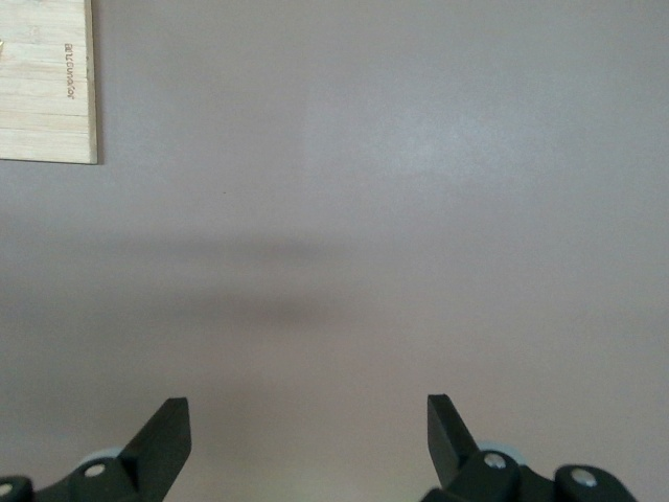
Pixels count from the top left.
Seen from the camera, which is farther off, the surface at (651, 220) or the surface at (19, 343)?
I'd go with the surface at (19, 343).
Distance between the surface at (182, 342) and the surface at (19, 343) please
That's roughly 26.4 centimetres.
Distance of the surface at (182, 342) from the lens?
Roughly 61.1 centimetres.
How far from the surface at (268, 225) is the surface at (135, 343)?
Roughly 27.9 centimetres.
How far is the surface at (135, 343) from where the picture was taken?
That's 61.6 centimetres.
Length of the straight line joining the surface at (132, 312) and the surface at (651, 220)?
75.1 centimetres or so.
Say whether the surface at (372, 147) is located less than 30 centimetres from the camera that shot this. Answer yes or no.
No.
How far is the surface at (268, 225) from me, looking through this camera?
That's 57.5 centimetres.
